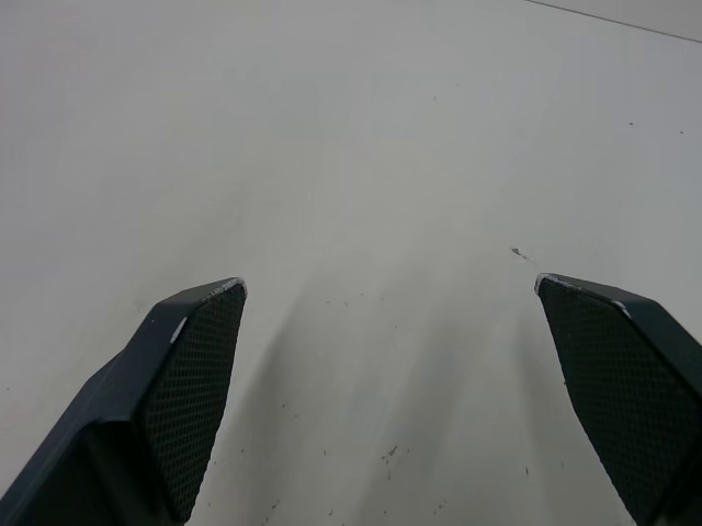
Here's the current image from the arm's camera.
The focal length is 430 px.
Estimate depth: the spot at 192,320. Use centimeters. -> It's about 7.0 centimeters away.
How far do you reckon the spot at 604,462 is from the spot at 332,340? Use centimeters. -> Approximately 7.0 centimeters.
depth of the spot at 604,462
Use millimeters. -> Close to 77 millimeters.
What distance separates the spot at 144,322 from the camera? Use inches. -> I'd estimate 2.8 inches.
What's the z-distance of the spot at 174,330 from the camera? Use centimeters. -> It's 6.7 centimeters away.
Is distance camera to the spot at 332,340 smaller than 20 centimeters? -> yes
